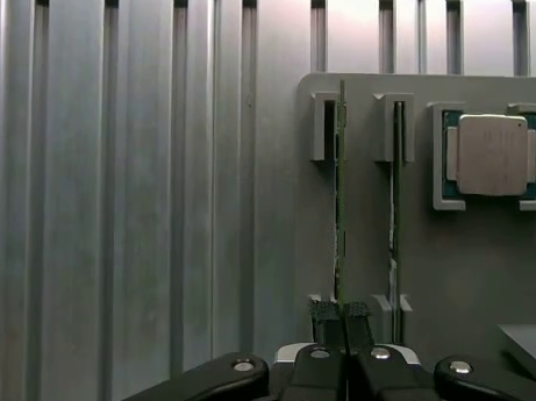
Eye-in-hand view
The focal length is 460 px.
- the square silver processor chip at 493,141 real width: 4 cm
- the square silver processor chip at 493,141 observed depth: 24 cm
